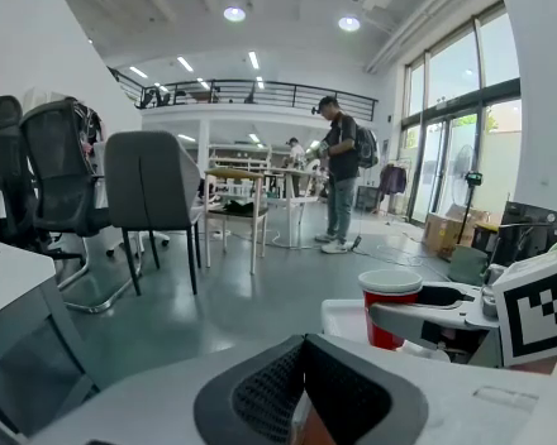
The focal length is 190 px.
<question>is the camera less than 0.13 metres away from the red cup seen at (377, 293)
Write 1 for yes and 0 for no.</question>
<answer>0</answer>
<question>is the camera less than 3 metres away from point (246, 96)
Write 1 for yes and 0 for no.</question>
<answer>0</answer>
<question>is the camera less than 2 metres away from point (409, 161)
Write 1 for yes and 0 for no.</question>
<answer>0</answer>
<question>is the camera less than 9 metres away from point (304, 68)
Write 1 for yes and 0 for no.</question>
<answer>1</answer>
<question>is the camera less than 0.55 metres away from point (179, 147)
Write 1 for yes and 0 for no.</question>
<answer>0</answer>
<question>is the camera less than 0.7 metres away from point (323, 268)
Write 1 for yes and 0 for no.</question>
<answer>0</answer>
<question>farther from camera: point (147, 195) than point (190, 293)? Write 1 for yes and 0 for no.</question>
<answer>0</answer>
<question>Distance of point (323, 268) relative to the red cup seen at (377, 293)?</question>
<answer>1.37 metres</answer>
